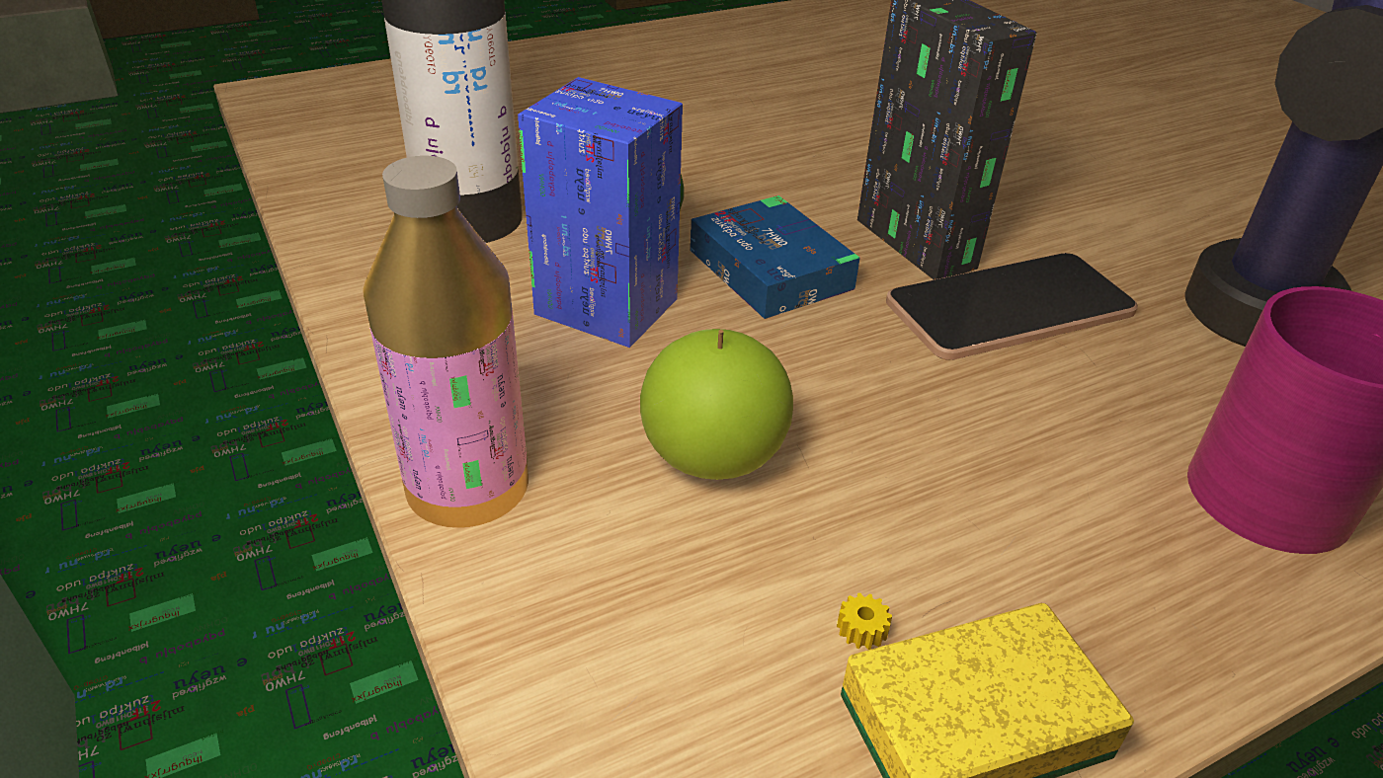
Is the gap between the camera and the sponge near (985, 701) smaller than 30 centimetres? No
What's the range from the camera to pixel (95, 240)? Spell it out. Two hundred eight centimetres
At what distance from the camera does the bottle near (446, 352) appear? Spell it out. Forty-four centimetres
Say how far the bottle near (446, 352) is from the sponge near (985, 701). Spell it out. Twenty-seven centimetres
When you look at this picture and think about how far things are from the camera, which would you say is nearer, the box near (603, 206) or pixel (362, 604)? The box near (603, 206)
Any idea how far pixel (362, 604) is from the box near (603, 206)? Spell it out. Ninety-nine centimetres
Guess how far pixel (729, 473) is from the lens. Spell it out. Fifty-one centimetres
